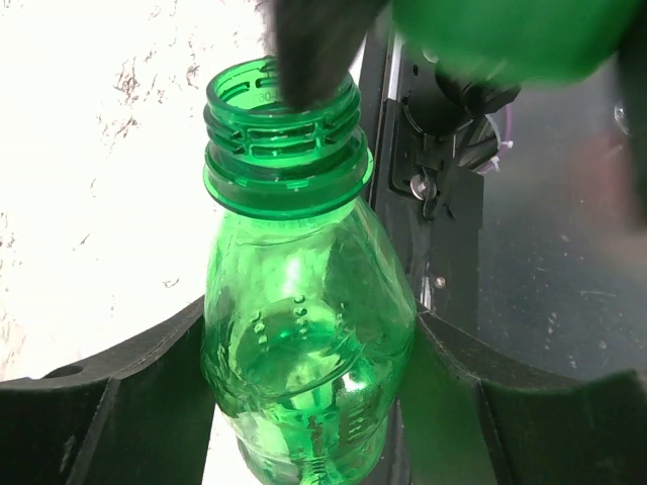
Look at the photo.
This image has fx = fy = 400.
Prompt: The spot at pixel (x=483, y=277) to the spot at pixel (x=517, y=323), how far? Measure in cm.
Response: Straight line: 5.9 cm.

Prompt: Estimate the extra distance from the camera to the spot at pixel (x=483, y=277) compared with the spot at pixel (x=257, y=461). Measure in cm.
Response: That's about 29.0 cm.

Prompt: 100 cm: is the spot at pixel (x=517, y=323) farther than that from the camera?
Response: nope

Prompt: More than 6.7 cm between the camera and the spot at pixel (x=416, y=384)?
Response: yep

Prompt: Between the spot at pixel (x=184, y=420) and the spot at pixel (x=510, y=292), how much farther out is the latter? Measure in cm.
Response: Around 31.4 cm, I think.

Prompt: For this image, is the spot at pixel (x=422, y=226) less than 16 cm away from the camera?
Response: nope

